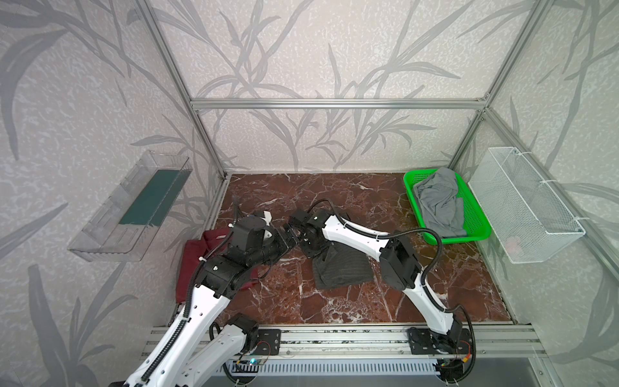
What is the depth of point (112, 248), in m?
0.646
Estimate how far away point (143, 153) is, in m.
0.763
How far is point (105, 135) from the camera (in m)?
0.623
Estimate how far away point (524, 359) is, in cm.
73.8
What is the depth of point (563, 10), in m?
0.684
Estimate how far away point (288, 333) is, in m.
0.787
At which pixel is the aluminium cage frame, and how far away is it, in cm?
(194, 105), 96.3 cm
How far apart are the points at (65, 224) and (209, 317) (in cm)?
40.0
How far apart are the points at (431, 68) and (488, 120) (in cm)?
33.5
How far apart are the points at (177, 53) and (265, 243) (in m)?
0.762
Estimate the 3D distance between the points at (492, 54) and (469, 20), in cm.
16.4
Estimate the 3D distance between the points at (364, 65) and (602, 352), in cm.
107.1
